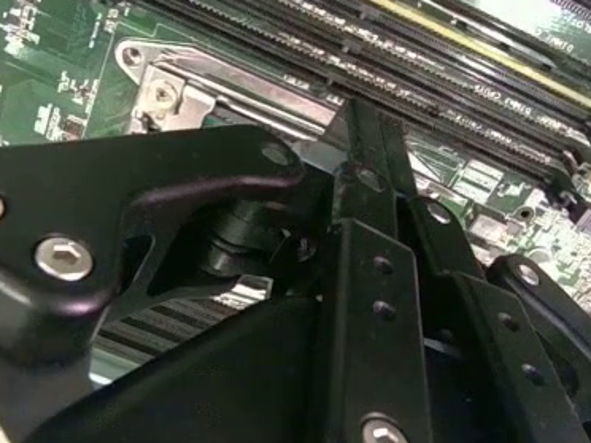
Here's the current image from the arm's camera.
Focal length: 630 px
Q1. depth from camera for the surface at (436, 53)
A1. 16.7 cm

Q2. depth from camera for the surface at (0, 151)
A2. 8.2 cm

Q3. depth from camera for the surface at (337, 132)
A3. 14.6 cm

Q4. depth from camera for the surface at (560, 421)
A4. 7.9 cm

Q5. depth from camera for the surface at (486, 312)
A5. 9.5 cm

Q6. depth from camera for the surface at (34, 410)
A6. 6.8 cm

